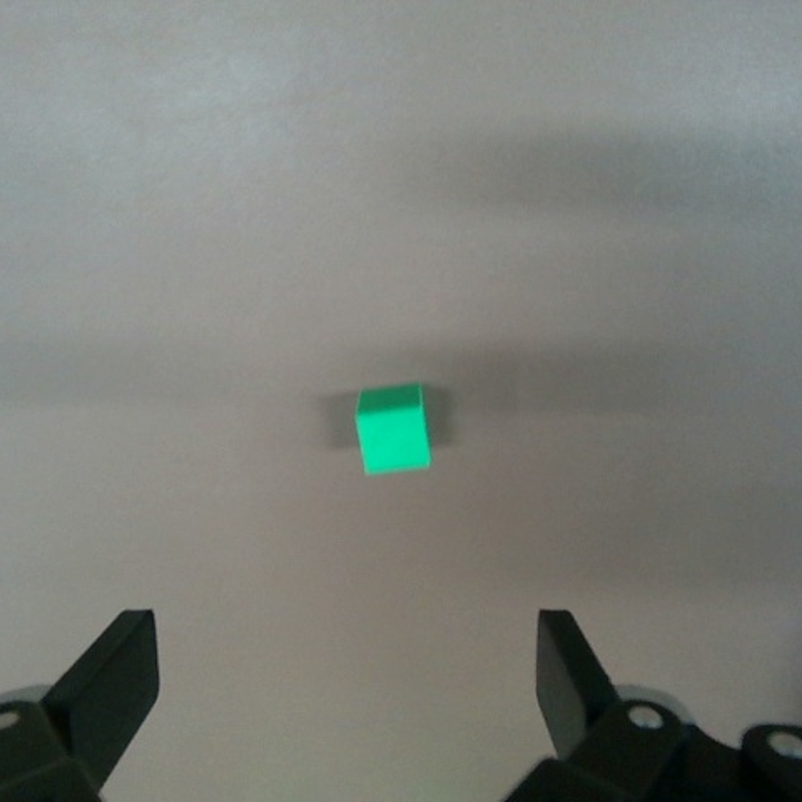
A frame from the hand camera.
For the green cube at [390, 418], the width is 3.5 cm.
